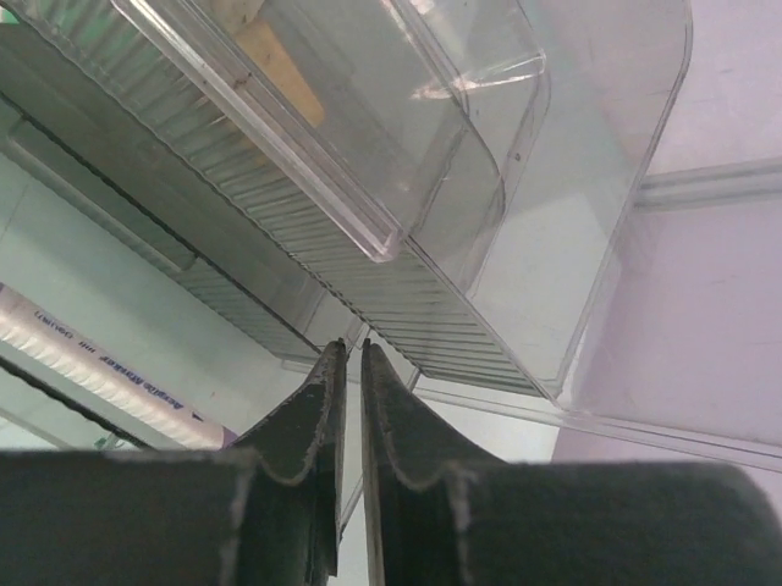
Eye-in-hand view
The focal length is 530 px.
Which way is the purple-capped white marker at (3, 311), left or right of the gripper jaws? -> left
